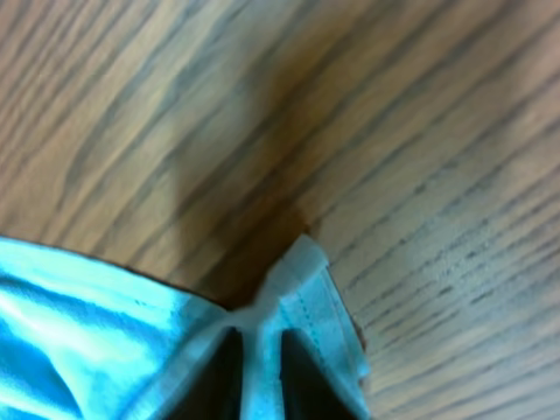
The point at (555, 382) is at a depth of 12 centimetres.
From the point at (516, 183) to the point at (384, 166) it is 3 centimetres.
The point at (264, 105) is at a depth of 10 centimetres.
Of the point at (118, 380) and the point at (299, 193), the one with the larger depth is the point at (118, 380).
The point at (384, 166) lies at roughly 10 centimetres from the camera.
